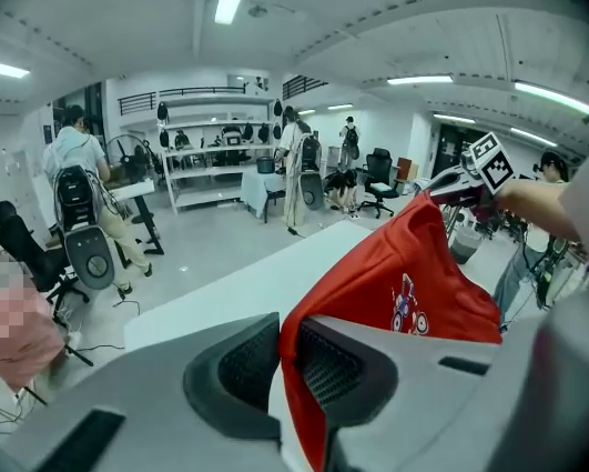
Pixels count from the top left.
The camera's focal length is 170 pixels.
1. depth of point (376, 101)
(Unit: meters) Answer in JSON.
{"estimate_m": 4.118}
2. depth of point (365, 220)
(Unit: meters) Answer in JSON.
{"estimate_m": 2.618}
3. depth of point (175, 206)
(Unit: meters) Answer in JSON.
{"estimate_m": 2.371}
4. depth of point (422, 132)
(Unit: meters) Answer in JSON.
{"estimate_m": 4.077}
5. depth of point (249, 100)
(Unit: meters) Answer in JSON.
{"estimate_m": 2.342}
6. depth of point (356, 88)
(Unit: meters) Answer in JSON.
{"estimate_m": 3.345}
